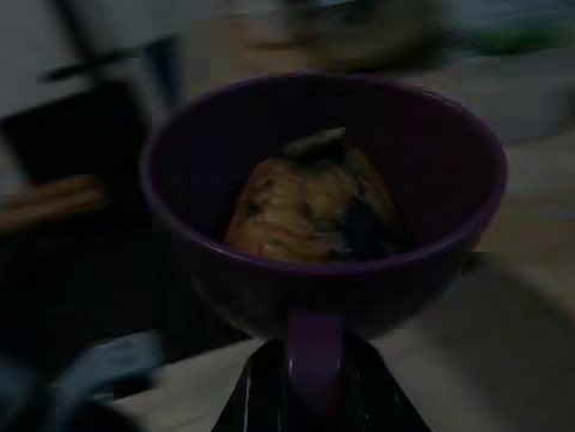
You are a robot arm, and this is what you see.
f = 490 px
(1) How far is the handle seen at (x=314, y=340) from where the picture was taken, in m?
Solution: The handle seen at (x=314, y=340) sits about 0.09 m away.
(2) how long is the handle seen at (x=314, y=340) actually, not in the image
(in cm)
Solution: Approximately 2 cm.
